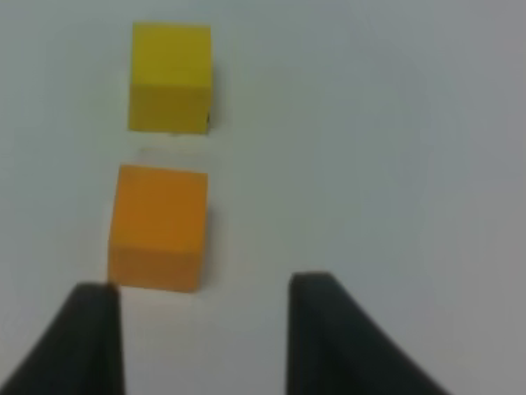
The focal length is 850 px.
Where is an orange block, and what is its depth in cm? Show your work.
Pixel: (158, 228)
Endpoints: (152, 288), (165, 169)
Span in the image = sqrt((165 - 152)**2 + (288 - 169)**2) = 120 px
Physical span ~ 5.4 cm
Depth = focal length * physical span / span in the image = 850 * 5.4 / 120 = 38.2 cm
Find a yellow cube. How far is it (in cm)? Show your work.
Pixel: (170, 91)
Endpoints: (168, 132), (174, 24)
Span in the image = sqrt((174 - 168)**2 + (132 - 24)**2) = 108 px
Physical span ~ 5.6 cm
Depth = focal length * physical span / span in the image = 850 * 5.6 / 108 = 44.1 cm
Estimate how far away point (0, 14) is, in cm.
48.9
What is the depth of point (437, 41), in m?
0.497
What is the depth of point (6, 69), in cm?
46.5
